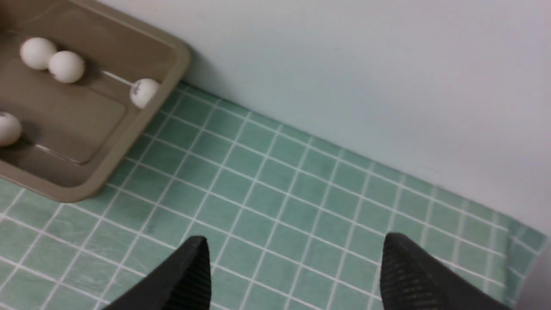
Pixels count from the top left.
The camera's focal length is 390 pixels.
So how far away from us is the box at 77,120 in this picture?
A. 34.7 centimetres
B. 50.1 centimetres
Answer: B
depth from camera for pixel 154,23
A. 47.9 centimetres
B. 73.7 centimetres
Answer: A
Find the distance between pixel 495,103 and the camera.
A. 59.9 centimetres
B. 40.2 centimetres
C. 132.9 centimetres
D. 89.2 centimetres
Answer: B
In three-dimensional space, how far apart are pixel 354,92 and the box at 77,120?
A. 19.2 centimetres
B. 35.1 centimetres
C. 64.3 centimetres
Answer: B
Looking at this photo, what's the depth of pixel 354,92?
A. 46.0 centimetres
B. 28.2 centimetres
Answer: A
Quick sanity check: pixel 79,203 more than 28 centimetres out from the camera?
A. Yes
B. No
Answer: A
